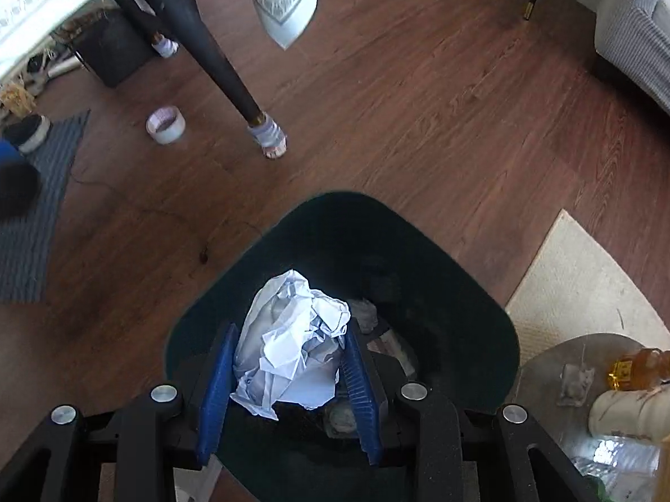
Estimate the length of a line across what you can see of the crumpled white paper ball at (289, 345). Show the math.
Physical size ≈ 3.2 cm
Edges: (240, 335), (340, 357)
Size in the image = √((340 − 240)² + (357 − 335)²) = 102 px
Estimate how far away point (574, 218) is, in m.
0.475
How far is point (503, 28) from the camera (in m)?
0.682
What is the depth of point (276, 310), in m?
0.099
